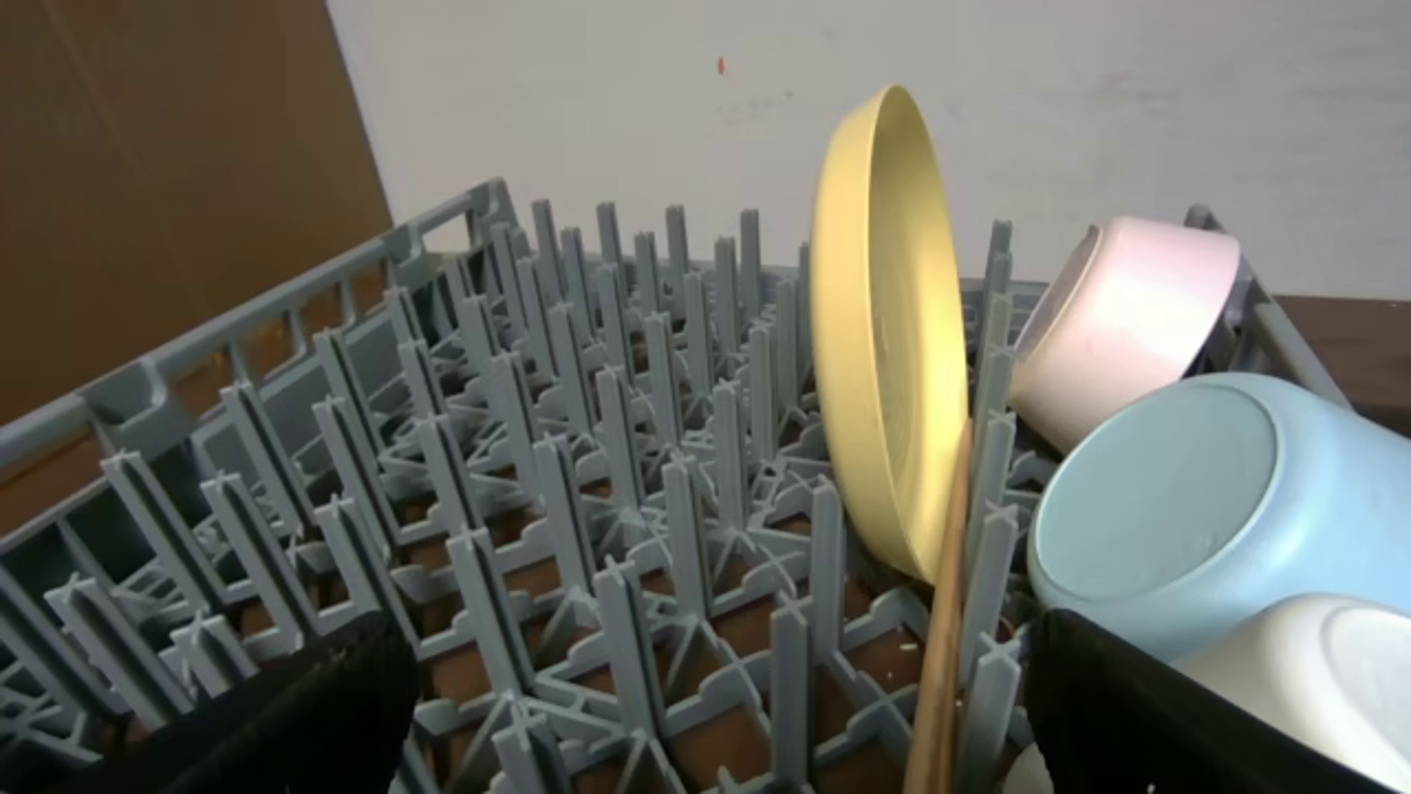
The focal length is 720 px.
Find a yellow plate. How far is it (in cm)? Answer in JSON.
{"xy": [869, 422], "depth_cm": 20.6}
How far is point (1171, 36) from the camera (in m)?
0.480
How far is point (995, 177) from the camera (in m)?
0.556
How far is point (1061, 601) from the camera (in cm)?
22.6
